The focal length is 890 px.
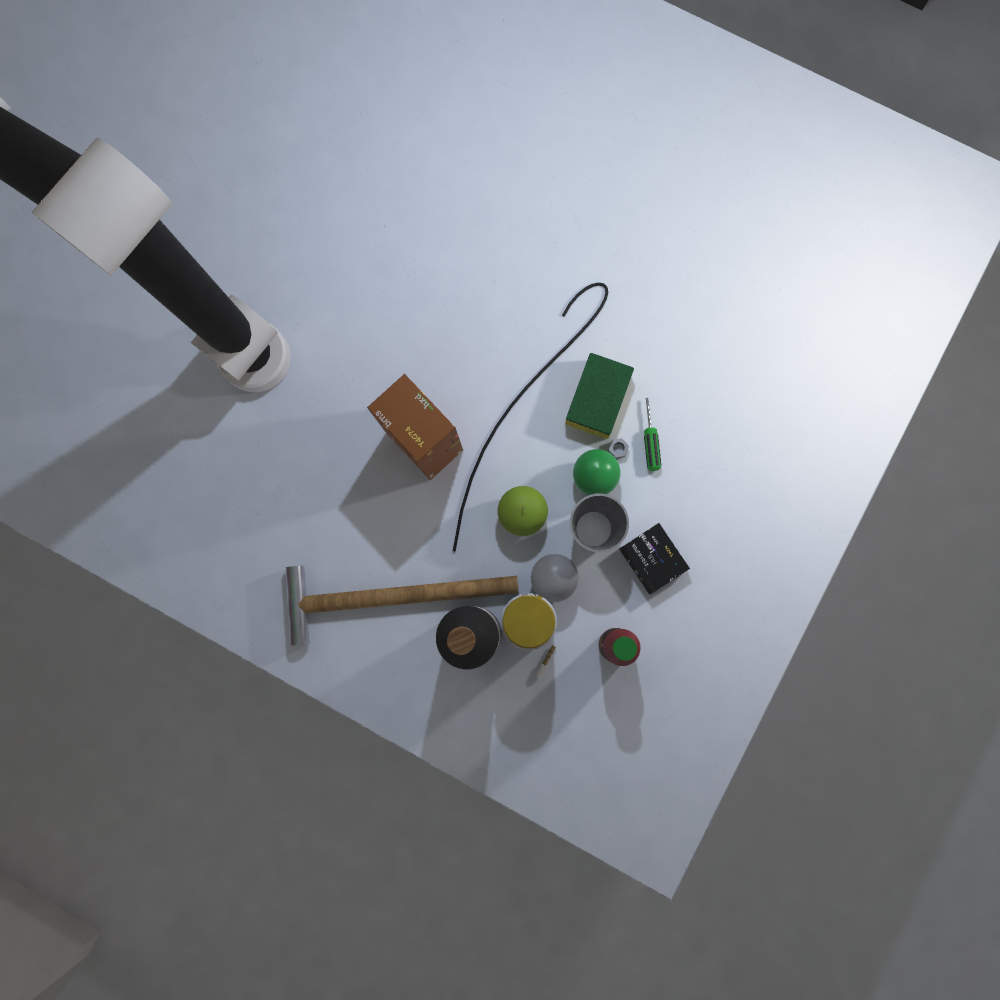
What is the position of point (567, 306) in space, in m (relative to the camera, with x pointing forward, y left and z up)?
(1.311, -0.100, 0.285)

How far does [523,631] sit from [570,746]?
8.61 inches

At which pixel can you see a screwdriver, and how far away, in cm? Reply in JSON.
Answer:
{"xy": [651, 444], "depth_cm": 126.8}

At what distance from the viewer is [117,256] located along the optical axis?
77.7 cm

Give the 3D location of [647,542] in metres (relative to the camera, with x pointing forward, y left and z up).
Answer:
(1.245, -0.207, -0.060)

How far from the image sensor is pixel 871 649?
2.063 m

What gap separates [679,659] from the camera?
1.249 metres

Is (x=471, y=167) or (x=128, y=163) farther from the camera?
(x=471, y=167)

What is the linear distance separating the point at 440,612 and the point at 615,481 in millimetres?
309

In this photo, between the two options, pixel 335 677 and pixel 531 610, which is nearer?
pixel 531 610

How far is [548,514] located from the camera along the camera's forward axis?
4.192 ft

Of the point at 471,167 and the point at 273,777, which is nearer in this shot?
the point at 471,167

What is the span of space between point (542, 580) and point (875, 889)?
1.355 m

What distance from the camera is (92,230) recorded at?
0.750 meters

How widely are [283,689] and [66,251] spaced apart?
111.2cm

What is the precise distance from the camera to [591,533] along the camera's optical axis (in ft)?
4.163

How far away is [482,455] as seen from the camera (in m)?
1.287

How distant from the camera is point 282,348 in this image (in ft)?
4.200
